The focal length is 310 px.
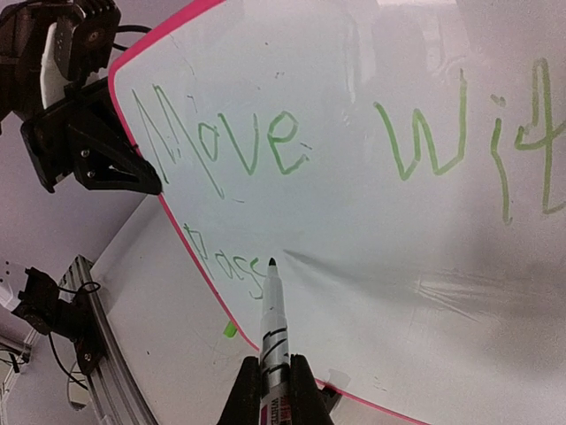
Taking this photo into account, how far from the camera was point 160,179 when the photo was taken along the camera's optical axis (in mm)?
183

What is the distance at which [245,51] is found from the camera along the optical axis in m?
0.089

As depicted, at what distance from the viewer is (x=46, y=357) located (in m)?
0.489

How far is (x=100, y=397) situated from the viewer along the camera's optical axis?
1.164 feet

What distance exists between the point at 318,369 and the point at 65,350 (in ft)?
1.764

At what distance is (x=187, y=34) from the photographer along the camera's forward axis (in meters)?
0.098

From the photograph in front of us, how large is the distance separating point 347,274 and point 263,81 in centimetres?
8.4

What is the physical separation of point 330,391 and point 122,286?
1.717 feet

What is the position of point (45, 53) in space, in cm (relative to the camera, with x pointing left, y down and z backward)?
(14.6, -10.1, -13.6)

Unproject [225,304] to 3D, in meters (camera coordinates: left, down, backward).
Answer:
(0.043, 0.076, -0.244)

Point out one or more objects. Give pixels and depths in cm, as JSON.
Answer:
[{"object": "marker", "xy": [274, 328], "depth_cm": 10.3}]

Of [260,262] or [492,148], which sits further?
[260,262]

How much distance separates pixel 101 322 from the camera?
17.99 inches

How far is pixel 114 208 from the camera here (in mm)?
625

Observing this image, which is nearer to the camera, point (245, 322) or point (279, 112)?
point (279, 112)

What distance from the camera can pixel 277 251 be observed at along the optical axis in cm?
14.8

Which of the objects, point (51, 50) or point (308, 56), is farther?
point (51, 50)

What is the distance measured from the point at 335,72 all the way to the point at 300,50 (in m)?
0.012
